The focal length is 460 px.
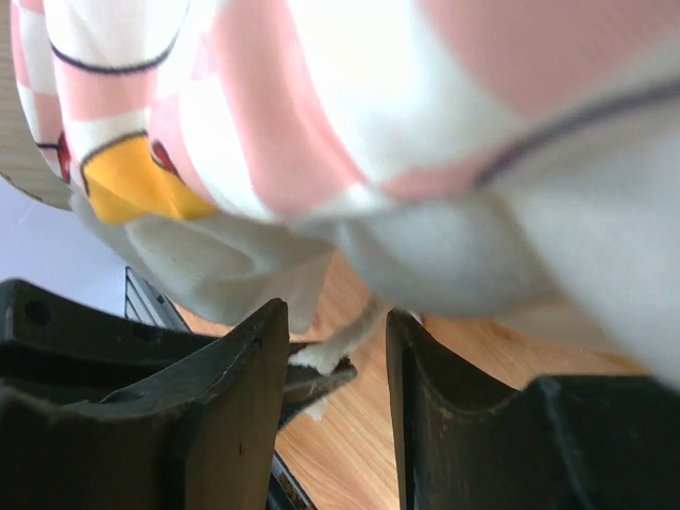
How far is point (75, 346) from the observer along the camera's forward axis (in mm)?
128

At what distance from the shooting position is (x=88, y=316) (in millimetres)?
138

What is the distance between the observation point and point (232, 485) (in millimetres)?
83

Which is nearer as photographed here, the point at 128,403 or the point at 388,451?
the point at 128,403

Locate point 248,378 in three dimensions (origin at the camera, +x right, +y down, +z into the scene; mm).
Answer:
(-19, 26, 95)

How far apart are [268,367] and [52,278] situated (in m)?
0.570

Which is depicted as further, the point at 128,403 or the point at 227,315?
the point at 227,315

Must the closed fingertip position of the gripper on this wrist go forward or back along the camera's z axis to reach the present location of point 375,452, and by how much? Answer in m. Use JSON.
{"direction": "forward", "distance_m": 0.084}

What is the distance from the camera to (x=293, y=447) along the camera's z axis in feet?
0.985

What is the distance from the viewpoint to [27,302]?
0.124 metres

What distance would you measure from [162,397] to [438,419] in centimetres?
4.4

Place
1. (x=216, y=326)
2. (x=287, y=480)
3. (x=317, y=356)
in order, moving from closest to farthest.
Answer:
(x=317, y=356) < (x=287, y=480) < (x=216, y=326)

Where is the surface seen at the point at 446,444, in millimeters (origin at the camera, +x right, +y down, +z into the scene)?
(12, 22, 52)

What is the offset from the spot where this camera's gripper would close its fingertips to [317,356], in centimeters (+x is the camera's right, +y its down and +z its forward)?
(-0.7, 2.1, 2.3)

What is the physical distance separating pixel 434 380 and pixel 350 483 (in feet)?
0.666

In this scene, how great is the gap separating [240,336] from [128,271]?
0.574m

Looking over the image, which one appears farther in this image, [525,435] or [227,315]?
[227,315]

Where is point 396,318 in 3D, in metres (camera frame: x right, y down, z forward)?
(0.015, 0.017, 0.123)

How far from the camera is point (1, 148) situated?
13.6 cm

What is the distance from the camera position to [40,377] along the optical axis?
12.5cm

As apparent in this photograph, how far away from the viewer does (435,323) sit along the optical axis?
7.65 inches

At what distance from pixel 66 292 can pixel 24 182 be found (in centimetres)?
52.4

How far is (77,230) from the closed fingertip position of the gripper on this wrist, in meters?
0.526

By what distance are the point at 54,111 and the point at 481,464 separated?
10.5 cm

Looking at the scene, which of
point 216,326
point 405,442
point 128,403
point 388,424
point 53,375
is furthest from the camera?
point 216,326

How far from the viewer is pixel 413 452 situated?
80 mm

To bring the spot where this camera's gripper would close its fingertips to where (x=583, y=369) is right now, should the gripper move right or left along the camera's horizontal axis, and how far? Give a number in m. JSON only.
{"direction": "right", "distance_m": 0.080}
